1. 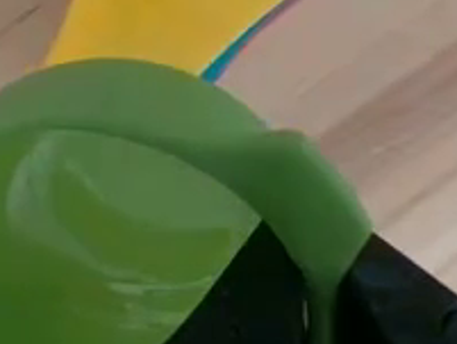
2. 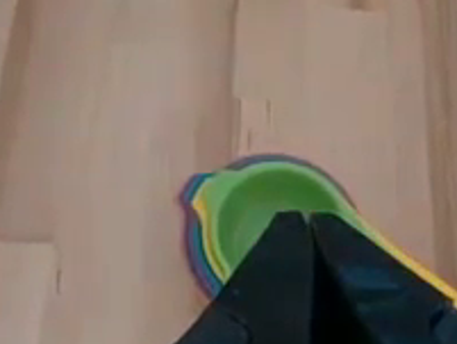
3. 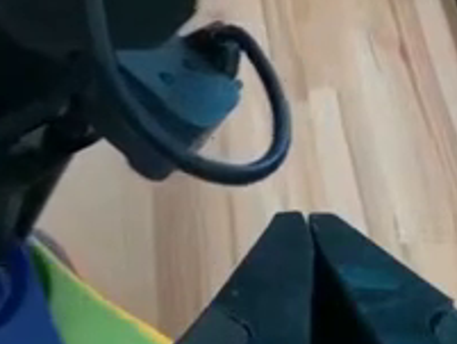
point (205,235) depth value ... 47 cm
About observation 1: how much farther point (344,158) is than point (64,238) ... 16 cm
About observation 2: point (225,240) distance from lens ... 33 cm
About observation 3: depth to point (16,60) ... 26 cm
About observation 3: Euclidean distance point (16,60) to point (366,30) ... 38 cm
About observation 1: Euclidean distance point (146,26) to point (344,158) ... 13 cm
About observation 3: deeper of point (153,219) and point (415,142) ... Point (415,142)
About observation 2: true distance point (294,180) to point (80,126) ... 14 cm
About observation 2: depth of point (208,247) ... 33 cm
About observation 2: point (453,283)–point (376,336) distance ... 34 cm
